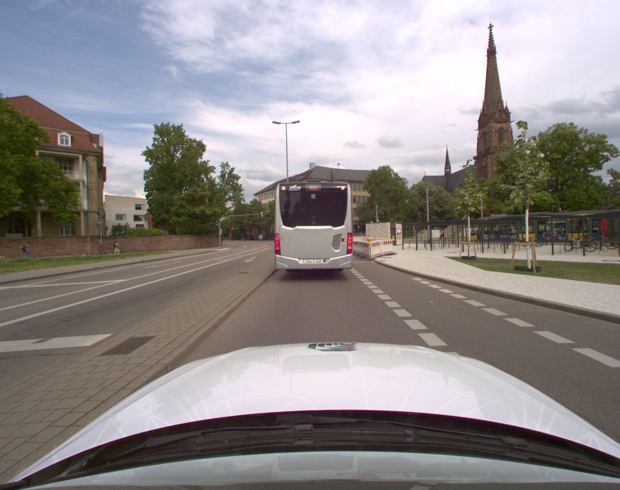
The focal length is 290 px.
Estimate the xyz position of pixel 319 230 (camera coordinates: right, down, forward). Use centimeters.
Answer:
(31, -45, 925)

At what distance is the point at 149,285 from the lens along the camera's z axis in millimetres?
10636

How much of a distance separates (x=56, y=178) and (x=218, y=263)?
30.5m

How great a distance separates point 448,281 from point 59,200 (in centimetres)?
4558

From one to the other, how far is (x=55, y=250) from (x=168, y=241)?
491 inches

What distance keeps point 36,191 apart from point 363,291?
46.2m

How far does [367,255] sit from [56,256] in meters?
30.1

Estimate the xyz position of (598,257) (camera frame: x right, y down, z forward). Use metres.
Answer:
(15.78, 0.70, 15.12)

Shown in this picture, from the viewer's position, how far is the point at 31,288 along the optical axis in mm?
12120

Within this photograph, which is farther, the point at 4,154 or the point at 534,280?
the point at 4,154

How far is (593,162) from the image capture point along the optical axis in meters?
46.9

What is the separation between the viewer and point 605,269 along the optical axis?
1182 centimetres

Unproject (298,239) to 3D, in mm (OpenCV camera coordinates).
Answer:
(-321, -191, 9266)

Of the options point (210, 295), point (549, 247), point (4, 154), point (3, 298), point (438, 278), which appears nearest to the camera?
point (210, 295)

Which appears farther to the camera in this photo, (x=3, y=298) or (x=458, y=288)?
(x=3, y=298)

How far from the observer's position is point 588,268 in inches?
486

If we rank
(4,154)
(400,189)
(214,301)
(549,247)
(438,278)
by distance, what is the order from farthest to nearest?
(400,189)
(4,154)
(549,247)
(438,278)
(214,301)

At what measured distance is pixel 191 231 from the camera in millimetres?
48525

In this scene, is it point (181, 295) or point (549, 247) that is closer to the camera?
point (181, 295)

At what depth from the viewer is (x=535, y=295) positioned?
248 inches

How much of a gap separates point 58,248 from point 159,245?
10646 mm

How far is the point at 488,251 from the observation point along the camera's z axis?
2176 centimetres

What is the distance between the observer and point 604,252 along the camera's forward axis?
1750 cm
